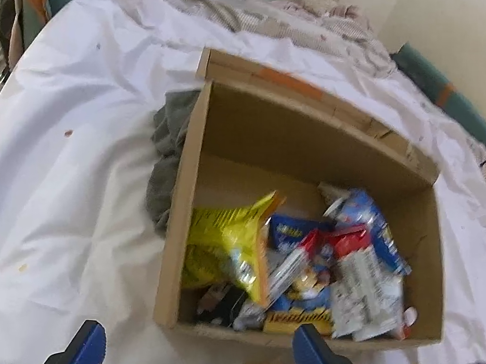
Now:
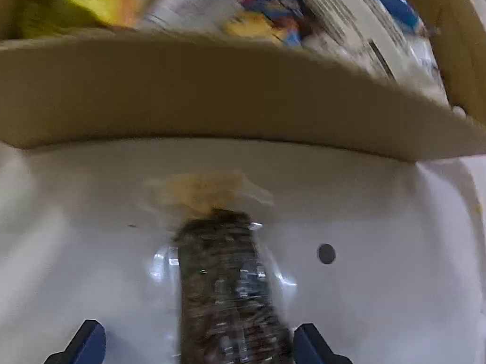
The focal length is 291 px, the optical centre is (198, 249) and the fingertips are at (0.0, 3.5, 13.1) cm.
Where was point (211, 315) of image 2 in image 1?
out of view
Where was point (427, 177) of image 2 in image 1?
[385, 353]
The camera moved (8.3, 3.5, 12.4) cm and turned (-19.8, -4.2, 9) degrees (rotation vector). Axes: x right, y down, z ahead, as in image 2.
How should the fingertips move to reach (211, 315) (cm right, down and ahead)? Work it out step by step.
In image 1: out of view, so can't triangulate
Estimated depth: about 11.1 cm
Right of the camera = (x - centre x) * depth / focal length = (211 - 198) * 11.1 / 291 = 0.5 cm
Down from the camera = (y - centre y) * depth / focal length = (315 - 249) * 11.1 / 291 = 2.5 cm
Offset = (right, down, depth) - fingertips = (0.5, 2.5, 11.1) - (0.0, 3.5, 13.1) = (0.5, -1.0, -2.0) cm
Between the fingers? maybe
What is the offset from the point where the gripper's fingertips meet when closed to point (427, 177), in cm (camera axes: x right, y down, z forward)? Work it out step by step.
In image 1: (385, 353)
Lens distortion: too large to triangulate
Estimated depth: about 15.3 cm
Right of the camera: about 16.3 cm
Down from the camera: about -5.2 cm
Offset = (right, down, depth) - fingertips = (16.3, -5.2, 15.3) - (0.0, 3.5, 13.1) = (16.3, -8.7, 2.2) cm
Between the fingers? no
